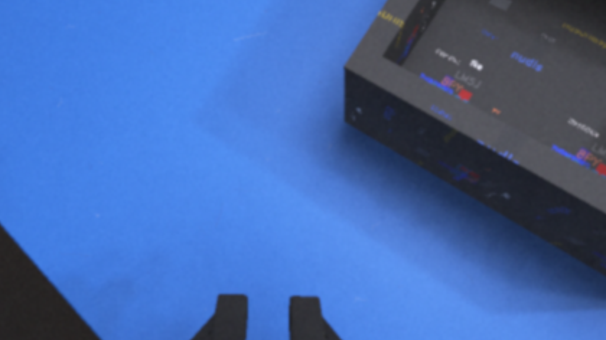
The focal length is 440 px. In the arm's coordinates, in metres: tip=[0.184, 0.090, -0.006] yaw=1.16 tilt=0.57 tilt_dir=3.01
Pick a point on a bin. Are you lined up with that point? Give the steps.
Bin: pixel (538, 36)
Where the gripper would land: (300, 276)
Error right in the picture ≈ 0.094 m
Error up in the picture ≈ 0.100 m
Picture right, in the arm's axes = (cos(yaw), sin(yaw)) = (cos(1.16), sin(1.16)) = (0.399, 0.917)
Picture up, in the arm's axes = (-sin(yaw), cos(yaw)) = (-0.917, 0.399)
Move = error right × picture right + error up × picture up = 0.094 × (0.399, 0.917) + 0.100 × (-0.917, 0.399) = (-0.054, 0.126) m
Goal = tip + move = (0.184, 0.090) + (-0.054, 0.126) = (0.130, 0.216) m
Distance to move = √((-0.054)² + 0.126²) = 0.137 m
Lined up (within 0.02 m)? 0.137 ≥ 0.02, so no
